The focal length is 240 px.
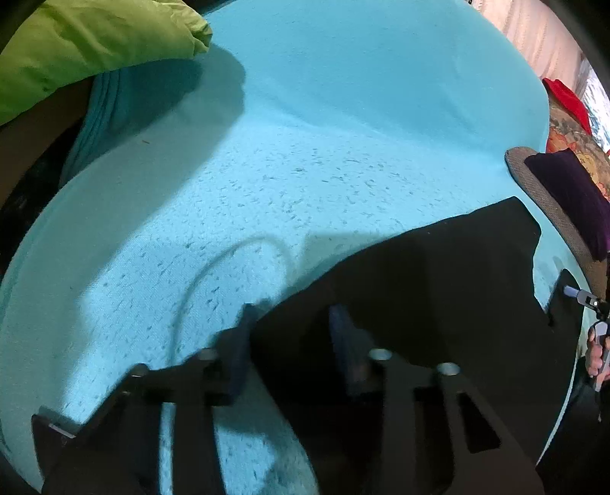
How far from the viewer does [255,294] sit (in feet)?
0.455

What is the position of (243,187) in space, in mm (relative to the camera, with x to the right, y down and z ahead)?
(-47, -58, 208)

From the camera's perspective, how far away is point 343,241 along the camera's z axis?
0.179 m

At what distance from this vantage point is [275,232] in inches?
6.92

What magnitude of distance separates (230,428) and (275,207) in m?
0.164

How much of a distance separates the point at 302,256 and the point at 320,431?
11.3 centimetres

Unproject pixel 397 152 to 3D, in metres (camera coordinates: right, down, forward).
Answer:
(0.169, -0.161, 0.336)

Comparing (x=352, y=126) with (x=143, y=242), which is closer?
(x=143, y=242)

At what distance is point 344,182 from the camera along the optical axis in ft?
0.788

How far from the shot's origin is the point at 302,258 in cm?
16.3

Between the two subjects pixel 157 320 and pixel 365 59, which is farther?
pixel 365 59

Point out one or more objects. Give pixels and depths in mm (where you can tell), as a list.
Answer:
- black pants (439,274)
- green jacket (88,50)
- turquoise blanket (343,133): 343 mm

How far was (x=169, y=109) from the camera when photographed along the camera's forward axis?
28.7 centimetres

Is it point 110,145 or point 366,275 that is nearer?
point 366,275

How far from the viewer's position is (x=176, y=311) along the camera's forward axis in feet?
0.402

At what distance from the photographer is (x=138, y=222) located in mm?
163

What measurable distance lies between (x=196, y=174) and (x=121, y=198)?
83mm

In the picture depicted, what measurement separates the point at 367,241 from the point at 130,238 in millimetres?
189
